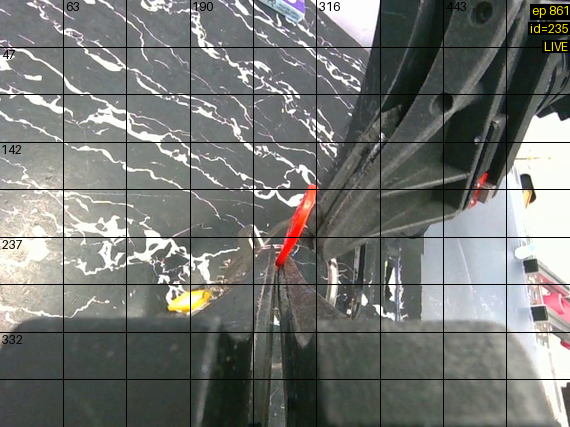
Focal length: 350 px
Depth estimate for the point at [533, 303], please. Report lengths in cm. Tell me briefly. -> 73.0 cm from the camera.
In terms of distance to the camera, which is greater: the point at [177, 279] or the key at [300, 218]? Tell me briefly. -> The point at [177, 279] is more distant.
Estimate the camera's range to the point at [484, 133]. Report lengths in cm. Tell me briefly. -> 15.1 cm, roughly.
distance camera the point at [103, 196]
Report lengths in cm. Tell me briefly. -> I'd estimate 28.3 cm.
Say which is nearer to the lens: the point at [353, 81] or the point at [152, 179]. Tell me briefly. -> That would be the point at [152, 179].
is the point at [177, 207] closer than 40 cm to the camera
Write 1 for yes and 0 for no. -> 1
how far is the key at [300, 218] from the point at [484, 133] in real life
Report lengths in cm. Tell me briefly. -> Close to 10.1 cm.
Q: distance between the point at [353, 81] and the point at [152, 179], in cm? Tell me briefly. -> I'd say 40.3 cm.
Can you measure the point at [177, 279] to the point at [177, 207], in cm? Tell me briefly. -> Approximately 6.6 cm.
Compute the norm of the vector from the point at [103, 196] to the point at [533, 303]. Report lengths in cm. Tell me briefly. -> They're about 83.9 cm apart.
